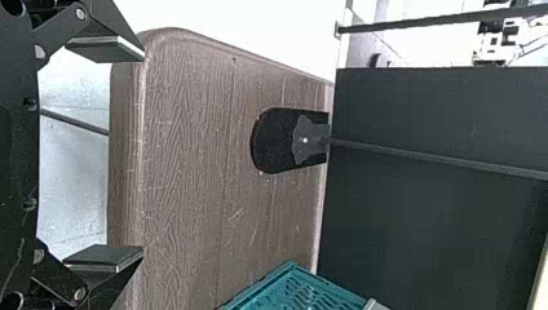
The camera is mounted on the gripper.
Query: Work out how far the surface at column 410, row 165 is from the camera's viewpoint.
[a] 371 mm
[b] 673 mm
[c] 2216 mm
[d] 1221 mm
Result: [a]
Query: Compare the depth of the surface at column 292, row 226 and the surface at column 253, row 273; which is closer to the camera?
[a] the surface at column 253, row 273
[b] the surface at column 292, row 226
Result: [a]
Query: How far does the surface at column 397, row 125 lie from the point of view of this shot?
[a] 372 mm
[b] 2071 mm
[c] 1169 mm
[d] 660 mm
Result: [a]
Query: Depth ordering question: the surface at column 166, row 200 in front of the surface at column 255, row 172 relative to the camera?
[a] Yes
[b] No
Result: [a]
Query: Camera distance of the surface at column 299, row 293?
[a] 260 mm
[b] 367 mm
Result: [b]
